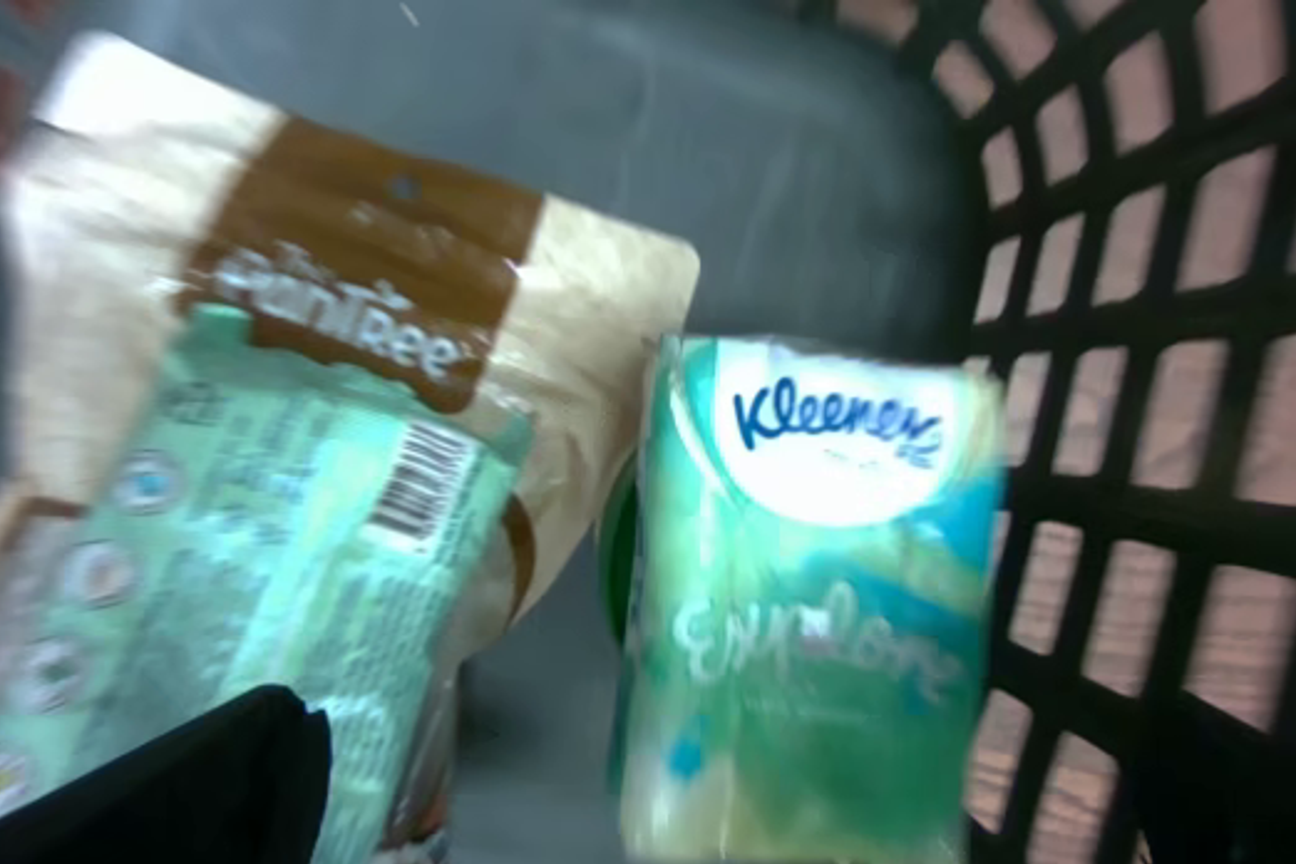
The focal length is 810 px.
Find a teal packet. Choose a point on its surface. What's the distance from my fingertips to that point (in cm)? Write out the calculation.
Where the fingertips would meet: at (695, 734), depth: about 9.5 cm
Teal packet: at (266, 562), depth: about 16.4 cm
Forward = object depth - fingertip depth = 16.4 - 9.5 = 6.9 cm
Right of the fingertips: about -8.9 cm
Down from the fingertips: about -1.1 cm
Distance = sqrt(forward^2 + right^2 + down^2) = sqrt(6.9^2 + (-8.9)^2 + (-1.1)^2) = 11.3 cm
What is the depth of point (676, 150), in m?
0.219
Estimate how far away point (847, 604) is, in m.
0.114
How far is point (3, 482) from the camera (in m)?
0.184
